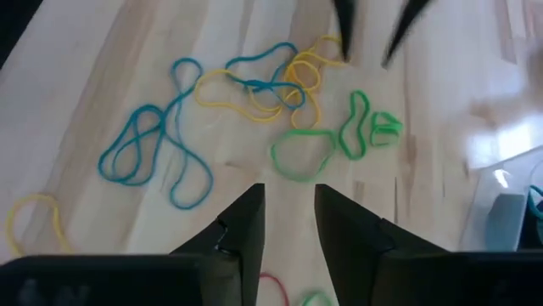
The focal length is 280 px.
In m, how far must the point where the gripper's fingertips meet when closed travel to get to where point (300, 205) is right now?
0.139

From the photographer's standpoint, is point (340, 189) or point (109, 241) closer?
point (109, 241)

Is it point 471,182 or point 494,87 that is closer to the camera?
point 471,182

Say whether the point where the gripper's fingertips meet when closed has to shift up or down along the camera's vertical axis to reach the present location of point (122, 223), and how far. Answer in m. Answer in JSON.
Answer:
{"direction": "down", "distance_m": 0.036}

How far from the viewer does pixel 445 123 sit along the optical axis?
30.6 centimetres

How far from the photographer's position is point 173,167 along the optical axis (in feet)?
0.757

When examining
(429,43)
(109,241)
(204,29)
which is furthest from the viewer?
(429,43)

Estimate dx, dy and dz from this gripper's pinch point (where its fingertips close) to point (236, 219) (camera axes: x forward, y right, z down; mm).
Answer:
(-37, -19, -1)

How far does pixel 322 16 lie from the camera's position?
0.317 m

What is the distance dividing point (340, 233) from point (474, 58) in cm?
38.7

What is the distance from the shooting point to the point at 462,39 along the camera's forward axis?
355 mm

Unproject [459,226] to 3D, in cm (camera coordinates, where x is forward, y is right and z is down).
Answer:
(27.0, 18.7, 7.4)

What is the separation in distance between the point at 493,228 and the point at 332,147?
17.0 cm

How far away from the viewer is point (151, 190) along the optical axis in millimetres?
222

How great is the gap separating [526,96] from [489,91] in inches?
2.25

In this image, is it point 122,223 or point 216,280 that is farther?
point 122,223

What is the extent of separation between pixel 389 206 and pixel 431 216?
0.046m

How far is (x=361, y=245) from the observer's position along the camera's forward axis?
7.0 cm

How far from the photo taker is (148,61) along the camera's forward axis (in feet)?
0.839

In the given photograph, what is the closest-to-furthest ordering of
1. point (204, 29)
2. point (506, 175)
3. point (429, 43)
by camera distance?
point (204, 29) → point (506, 175) → point (429, 43)

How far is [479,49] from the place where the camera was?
14.02 inches

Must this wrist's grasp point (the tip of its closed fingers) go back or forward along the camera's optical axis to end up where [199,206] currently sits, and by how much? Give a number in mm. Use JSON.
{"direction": "forward", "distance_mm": 117}

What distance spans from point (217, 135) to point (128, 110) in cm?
7.9

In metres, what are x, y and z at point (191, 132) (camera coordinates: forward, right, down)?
(0.243, -0.069, -0.017)

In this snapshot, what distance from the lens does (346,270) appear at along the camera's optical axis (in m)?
0.078

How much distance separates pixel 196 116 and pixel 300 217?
0.128 metres

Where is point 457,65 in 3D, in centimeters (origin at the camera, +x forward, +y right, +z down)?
(33.9, 23.2, -10.7)
